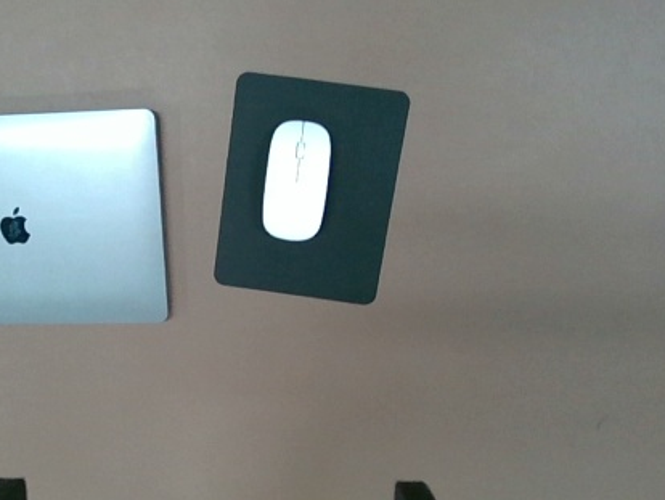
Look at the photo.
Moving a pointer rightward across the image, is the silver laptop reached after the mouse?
no
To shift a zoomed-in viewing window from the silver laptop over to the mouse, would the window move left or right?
right
